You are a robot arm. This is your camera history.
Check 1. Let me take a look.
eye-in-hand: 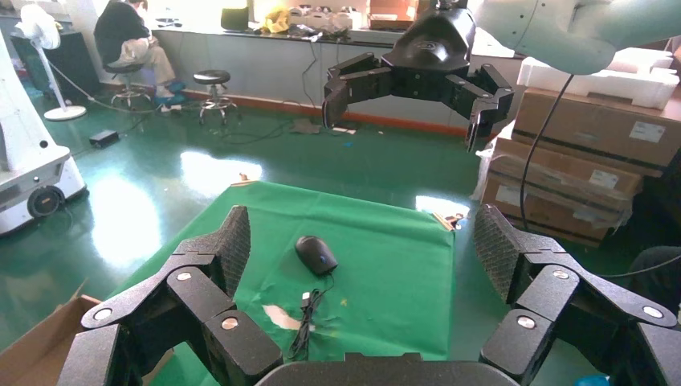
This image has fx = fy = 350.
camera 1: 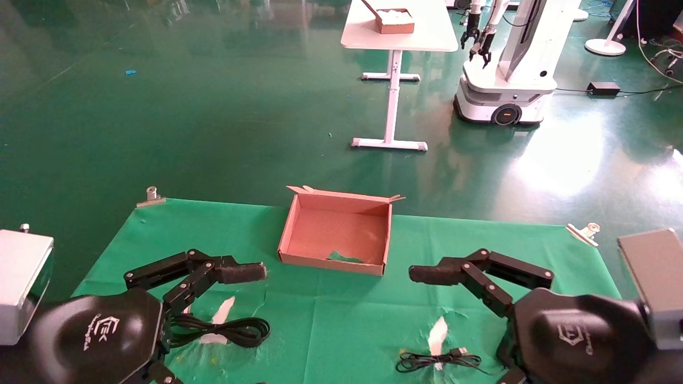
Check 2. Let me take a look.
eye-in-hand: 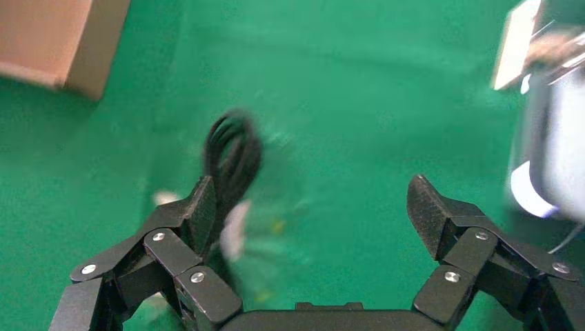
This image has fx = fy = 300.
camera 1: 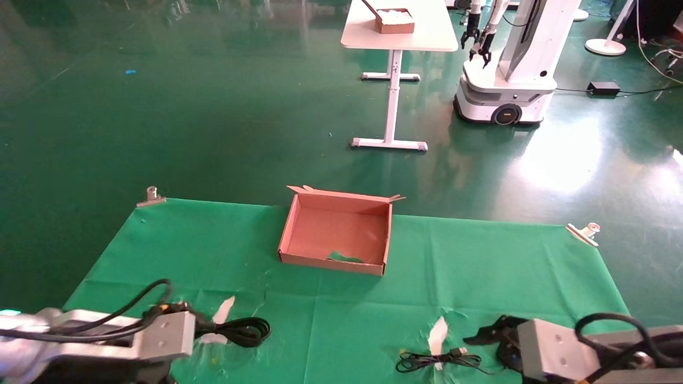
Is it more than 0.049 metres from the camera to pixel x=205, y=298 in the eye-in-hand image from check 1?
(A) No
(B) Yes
B
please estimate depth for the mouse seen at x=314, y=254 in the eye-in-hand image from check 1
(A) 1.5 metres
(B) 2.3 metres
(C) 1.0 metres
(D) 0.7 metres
D
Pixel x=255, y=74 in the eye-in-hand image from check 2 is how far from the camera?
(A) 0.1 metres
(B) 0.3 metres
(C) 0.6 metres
B
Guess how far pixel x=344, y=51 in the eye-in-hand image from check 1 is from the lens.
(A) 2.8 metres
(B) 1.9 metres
A
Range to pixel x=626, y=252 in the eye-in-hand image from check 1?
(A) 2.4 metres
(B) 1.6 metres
B
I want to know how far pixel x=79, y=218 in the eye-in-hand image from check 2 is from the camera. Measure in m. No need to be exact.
0.3 metres
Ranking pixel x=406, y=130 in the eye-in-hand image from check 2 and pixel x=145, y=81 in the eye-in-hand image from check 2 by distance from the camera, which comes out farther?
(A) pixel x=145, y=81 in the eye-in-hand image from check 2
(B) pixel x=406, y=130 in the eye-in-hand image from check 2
A
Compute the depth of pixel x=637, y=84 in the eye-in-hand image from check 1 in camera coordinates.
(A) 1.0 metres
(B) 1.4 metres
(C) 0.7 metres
B
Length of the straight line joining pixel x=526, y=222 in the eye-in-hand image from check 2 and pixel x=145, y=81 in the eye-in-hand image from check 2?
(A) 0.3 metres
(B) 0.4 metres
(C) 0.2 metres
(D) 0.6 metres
B
